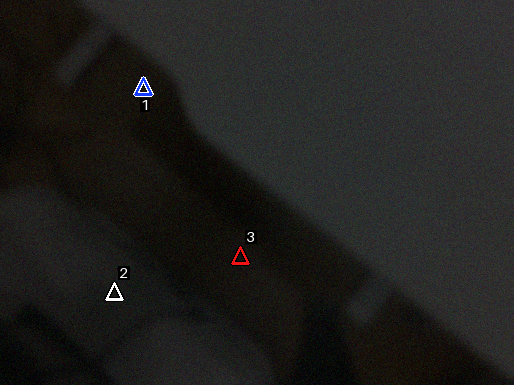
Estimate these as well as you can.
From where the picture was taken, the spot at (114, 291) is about 39.0 cm away.
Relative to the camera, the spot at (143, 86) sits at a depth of 43.8 cm.
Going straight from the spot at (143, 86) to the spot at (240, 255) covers 17.3 cm.
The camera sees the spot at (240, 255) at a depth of 41.1 cm.
